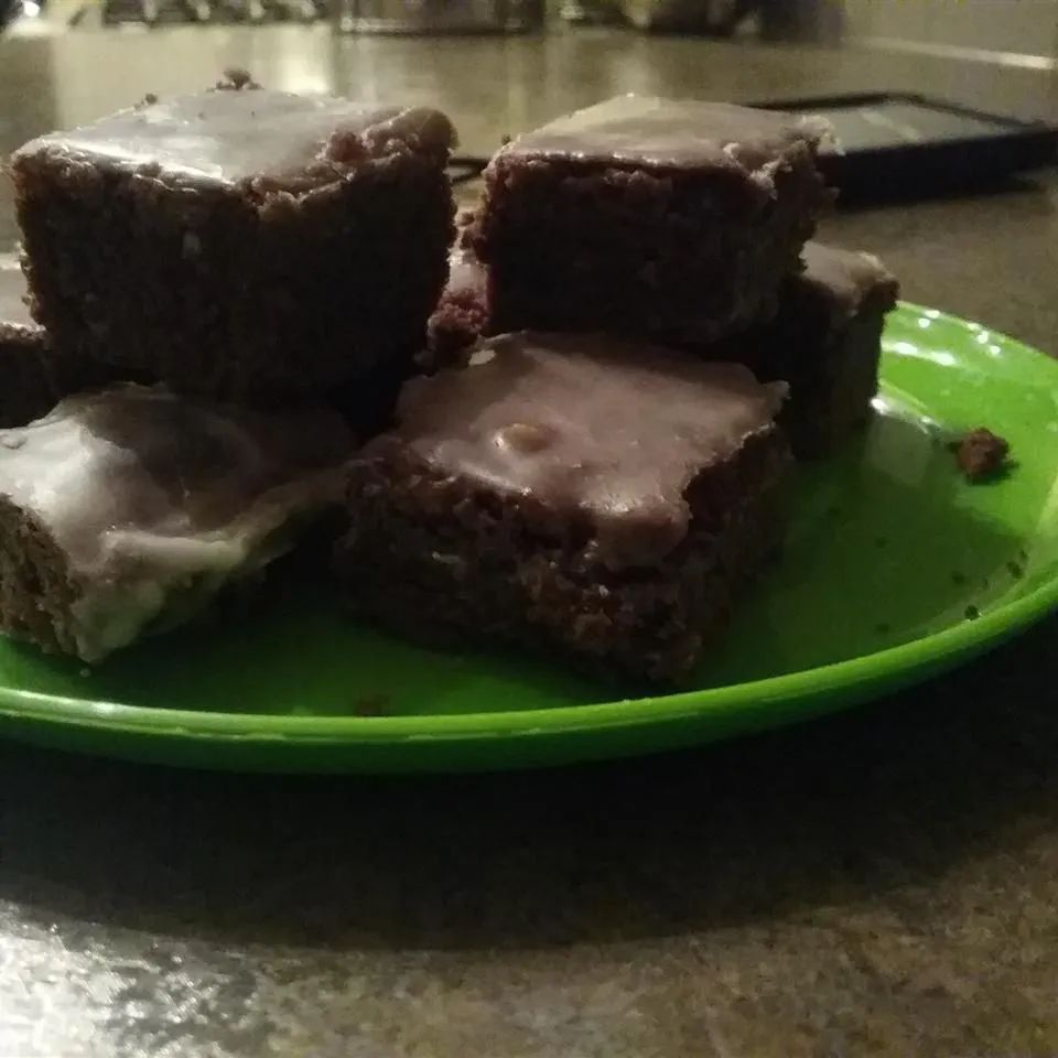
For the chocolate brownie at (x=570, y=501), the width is 4.6 centimeters.
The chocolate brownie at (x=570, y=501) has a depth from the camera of 28.1 centimeters.
